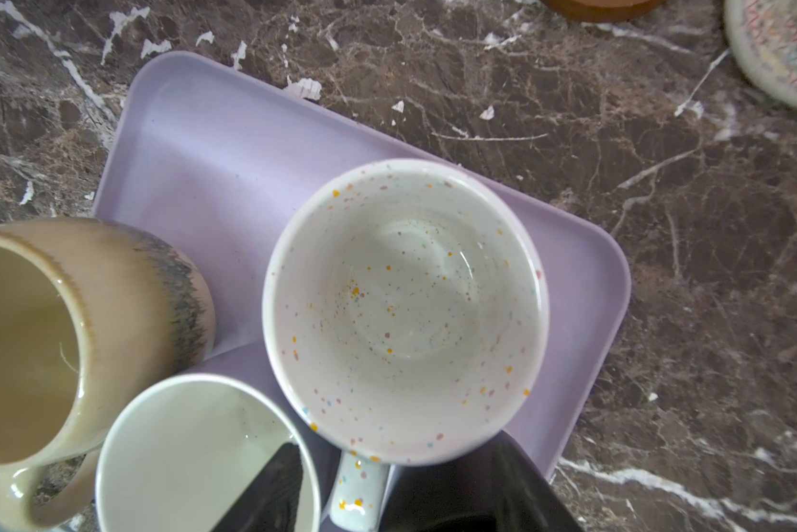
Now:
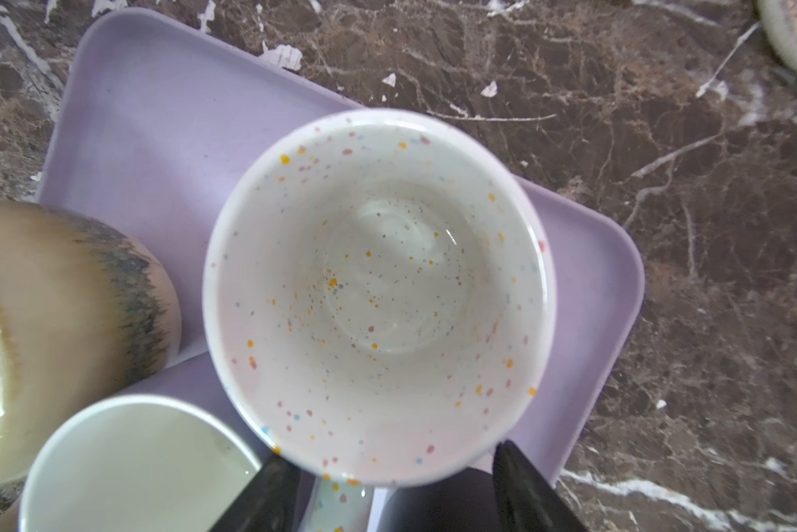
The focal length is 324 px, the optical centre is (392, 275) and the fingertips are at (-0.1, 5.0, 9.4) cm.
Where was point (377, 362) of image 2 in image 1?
[391, 364]
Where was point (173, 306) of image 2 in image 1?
[210, 306]
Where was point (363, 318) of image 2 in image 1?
[380, 324]
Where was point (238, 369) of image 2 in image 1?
[285, 359]
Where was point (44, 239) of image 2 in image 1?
[112, 248]
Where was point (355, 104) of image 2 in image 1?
[368, 129]
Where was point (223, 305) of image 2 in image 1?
[277, 306]
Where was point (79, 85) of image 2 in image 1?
[130, 117]
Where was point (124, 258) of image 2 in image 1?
[172, 264]
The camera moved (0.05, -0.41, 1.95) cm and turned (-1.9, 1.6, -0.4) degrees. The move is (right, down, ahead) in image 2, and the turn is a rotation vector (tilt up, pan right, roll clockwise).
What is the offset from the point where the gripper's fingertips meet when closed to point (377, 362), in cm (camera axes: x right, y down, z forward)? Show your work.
Same point in image 1: (391, 364)
Lens distortion: small
With the camera's turn undone = (391, 364) rotated by (1.9, -1.6, 0.4) degrees = (381, 353)
Disparity in y = 353 − 362 = -9 px, too small to triangulate
Estimated depth ≈ 14.1 cm
Right of the camera ≈ -0.7 cm
Down from the camera ≈ 3.5 cm
Offset = (right, down, depth) − fingertips = (-0.7, 3.5, 14.1) − (-0.1, 5.0, 9.4) = (-0.6, -1.5, 4.7) cm
Would the fingertips close on that exact spot? no
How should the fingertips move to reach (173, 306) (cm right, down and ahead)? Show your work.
Same point in image 1: (210, 306)
Lens distortion: small
With the camera's turn undone = (210, 306) rotated by (1.9, -1.6, 0.4) degrees = (198, 294)
Disparity in x = 198 − 173 = 25 px
Pixels from centre = 198 − 392 = -194 px
Depth = (focal length × move right − pixels from centre × move ahead) ÷ disparity = (324 × 0.05 − (-194) × 1.95) ÷ 25 = (16.2 − (-378.3)) ÷ 25 = 394.5 ÷ 25 = 15.8 cm
Right of the camera = (x − centre x) × depth ÷ focal length = (173 − 392) × 15.8 ÷ 324 = -10.7 cm
Down from the camera = (y − centre y) × depth ÷ focal length = (306 − 275) × 15.8 ÷ 324 = 1.5 cm
Offset = (right, down, depth) − fingertips = (-10.7, 1.5, 15.8) − (-0.1, 5.0, 9.4) = (-10.6, -3.5, 6.4) cm
Would the fingertips close on that exact spot? no
